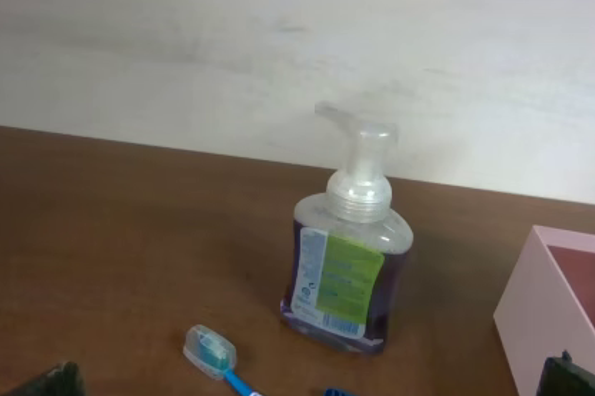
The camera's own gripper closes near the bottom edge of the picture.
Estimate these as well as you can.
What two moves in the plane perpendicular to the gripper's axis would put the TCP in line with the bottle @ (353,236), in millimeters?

24 mm right, 64 mm down

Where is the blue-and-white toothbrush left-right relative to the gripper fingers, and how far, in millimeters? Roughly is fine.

70 mm left

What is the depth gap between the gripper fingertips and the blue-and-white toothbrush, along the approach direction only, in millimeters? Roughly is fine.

163 mm

